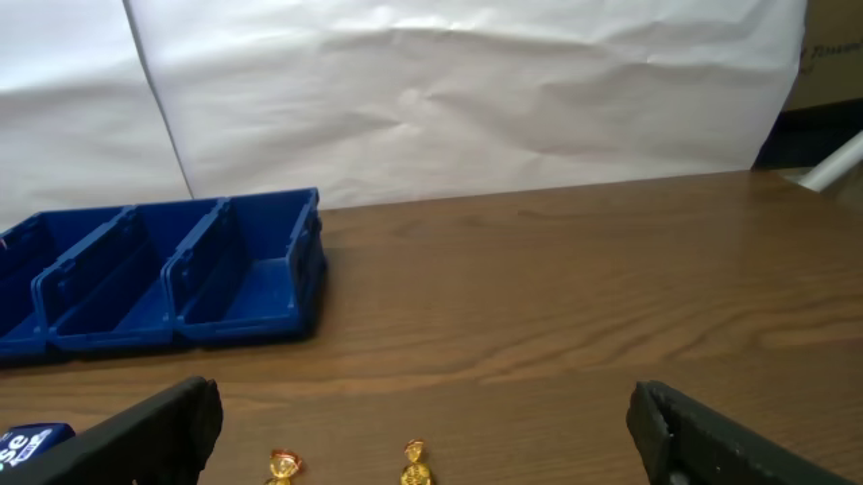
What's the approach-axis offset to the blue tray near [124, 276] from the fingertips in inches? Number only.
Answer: 11.2
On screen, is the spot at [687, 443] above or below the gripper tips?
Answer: below
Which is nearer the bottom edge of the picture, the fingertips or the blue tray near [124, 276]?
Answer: the fingertips
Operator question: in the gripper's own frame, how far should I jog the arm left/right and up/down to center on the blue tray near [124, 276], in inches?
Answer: 11.9 to the left; 6.1 down
